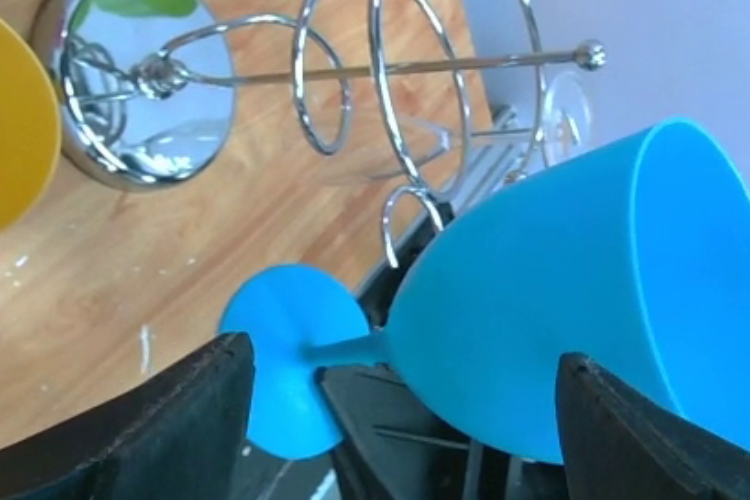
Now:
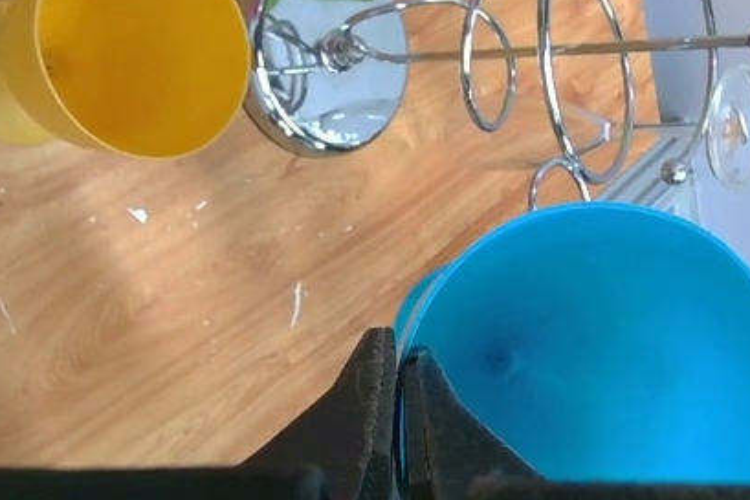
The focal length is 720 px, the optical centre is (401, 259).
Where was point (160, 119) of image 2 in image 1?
out of view
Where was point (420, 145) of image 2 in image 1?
[258, 164]
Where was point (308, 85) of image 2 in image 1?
[128, 111]
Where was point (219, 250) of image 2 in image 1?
[48, 306]
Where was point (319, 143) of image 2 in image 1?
[148, 177]
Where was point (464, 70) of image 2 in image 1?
[297, 94]
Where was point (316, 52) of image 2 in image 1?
[133, 78]
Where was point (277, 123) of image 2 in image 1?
[97, 160]
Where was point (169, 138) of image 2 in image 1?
out of view
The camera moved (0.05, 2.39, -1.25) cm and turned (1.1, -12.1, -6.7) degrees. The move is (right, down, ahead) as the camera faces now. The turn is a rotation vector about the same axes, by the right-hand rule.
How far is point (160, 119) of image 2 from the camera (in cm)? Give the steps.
Same point in image 1: out of view, so can't triangulate
Estimated depth ≈ 31.3 cm
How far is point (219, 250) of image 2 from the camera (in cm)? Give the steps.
Same point in image 1: (48, 306)
Lens distortion: small
Without the rotation = (48, 306) rotated by (-1.1, 12.1, 6.7) degrees = (217, 286)
Parallax in y = 286 - 250 = 36 px
Pixels from centre = 286 - 259 = 27 px
Depth = (focal length * move down - pixels from centre * move ahead) / parallax = (720 * 2.39 - 27 * (-1.25)) / 36 = (1720.8 - (-33.75)) / 36 = 1754.55 / 36 = 48.7 cm
